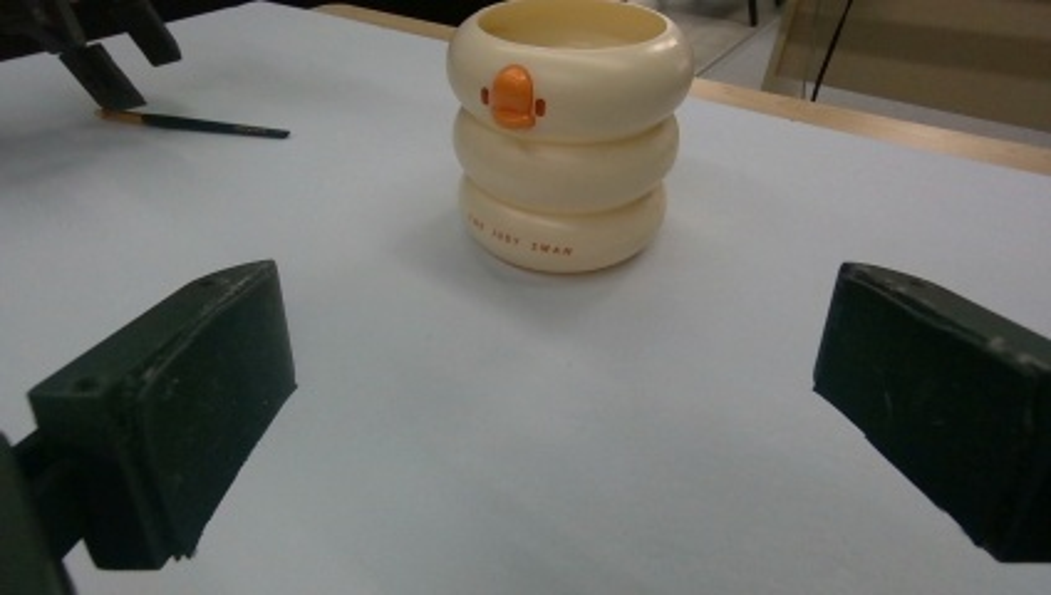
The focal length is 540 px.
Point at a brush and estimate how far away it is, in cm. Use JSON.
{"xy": [192, 122], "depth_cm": 37.1}
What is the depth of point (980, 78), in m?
1.183
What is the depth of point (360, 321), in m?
0.230
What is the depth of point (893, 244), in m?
0.271
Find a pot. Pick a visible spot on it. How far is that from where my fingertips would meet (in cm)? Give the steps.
Where the fingertips would meet: at (566, 338), depth ≈ 11.2 cm
Pot: at (568, 130), depth ≈ 19.9 cm
Forward = object depth - fingertip depth = 19.9 - 11.2 = 8.7 cm
Right of the fingertips ≈ 0.8 cm
Down from the fingertips ≈ -7.1 cm
Total distance = √(forward² + right² + down²) = √(8.7² + 0.8² + (-7.1)²) = 11.3 cm
